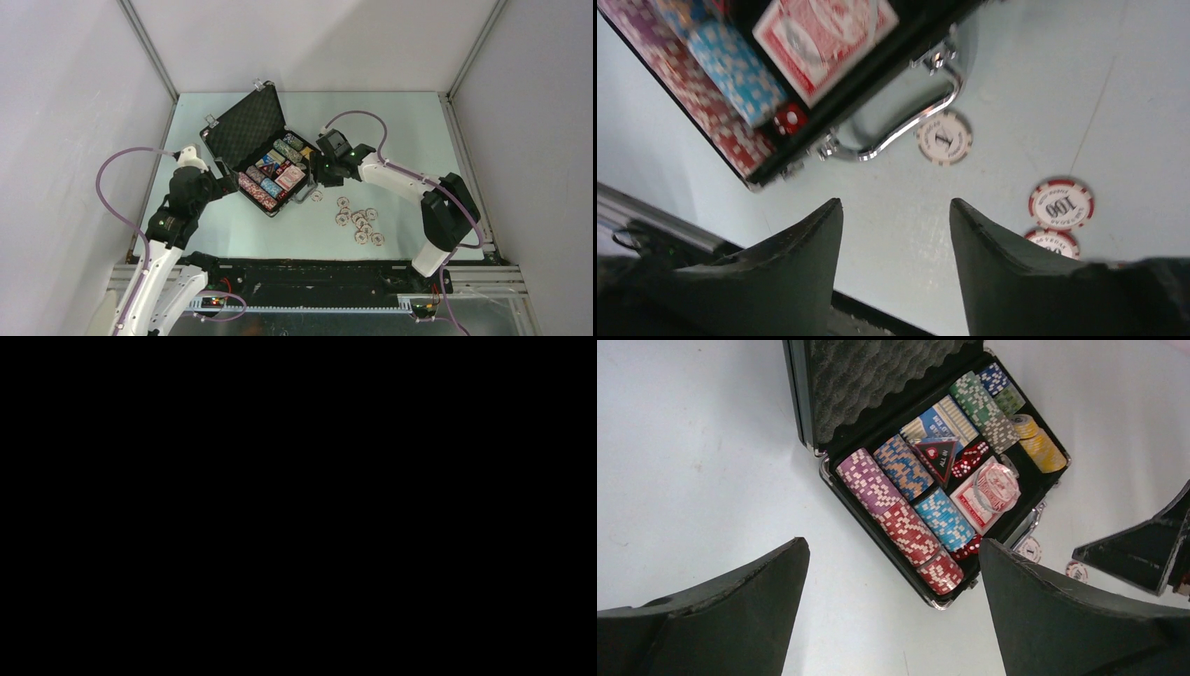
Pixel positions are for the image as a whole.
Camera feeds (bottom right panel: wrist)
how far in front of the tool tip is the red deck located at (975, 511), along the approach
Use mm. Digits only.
150
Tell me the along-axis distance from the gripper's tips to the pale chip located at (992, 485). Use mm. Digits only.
182
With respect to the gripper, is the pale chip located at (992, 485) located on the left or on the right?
right
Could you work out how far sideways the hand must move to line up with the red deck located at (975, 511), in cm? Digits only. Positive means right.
10.0
